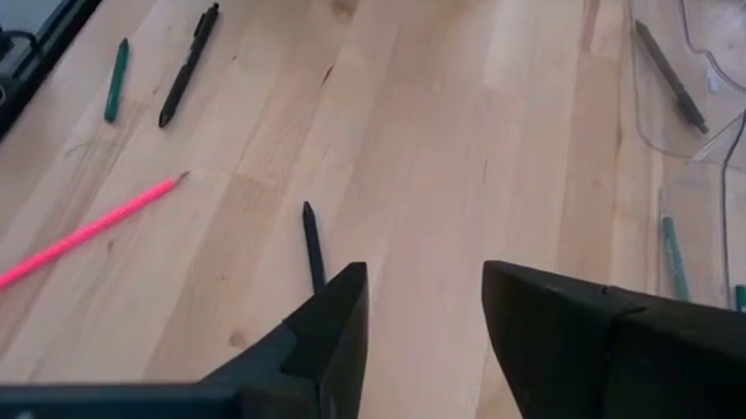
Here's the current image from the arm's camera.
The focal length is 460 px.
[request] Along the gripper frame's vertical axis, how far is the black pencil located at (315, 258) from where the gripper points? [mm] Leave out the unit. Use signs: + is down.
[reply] 106
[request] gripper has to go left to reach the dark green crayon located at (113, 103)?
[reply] Yes.
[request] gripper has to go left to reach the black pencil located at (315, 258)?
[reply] Yes.
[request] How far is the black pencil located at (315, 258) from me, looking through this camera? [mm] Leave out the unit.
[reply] 358
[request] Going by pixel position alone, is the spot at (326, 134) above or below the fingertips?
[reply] Above.
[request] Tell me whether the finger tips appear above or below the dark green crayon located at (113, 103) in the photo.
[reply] Below.
